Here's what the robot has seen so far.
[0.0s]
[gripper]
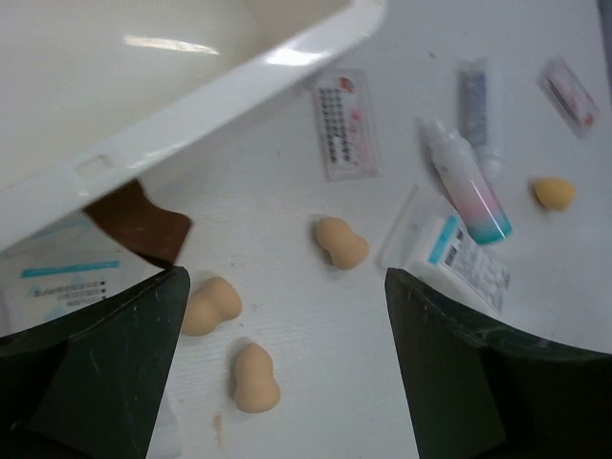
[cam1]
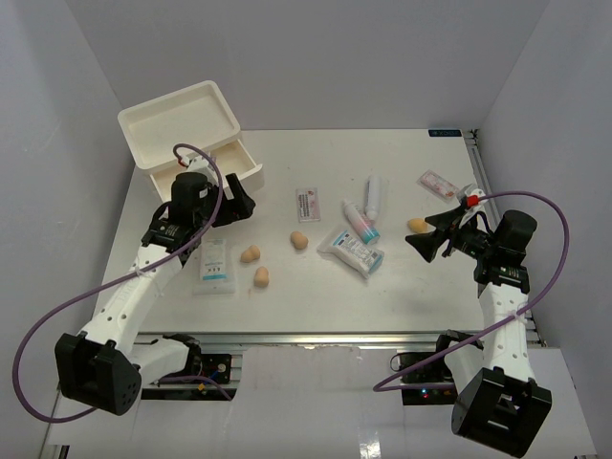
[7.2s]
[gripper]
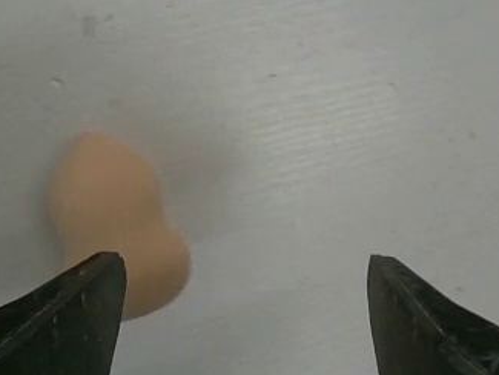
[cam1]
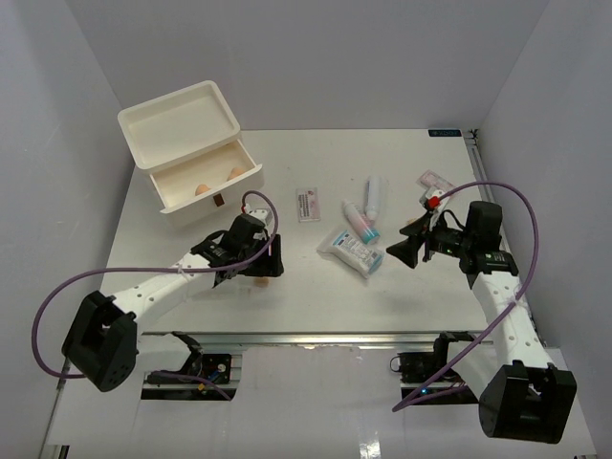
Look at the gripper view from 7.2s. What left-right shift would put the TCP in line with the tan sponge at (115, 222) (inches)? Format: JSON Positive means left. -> {"left_in": 1.5}
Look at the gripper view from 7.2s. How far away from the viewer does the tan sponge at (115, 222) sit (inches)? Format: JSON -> {"result_in": 6.7}
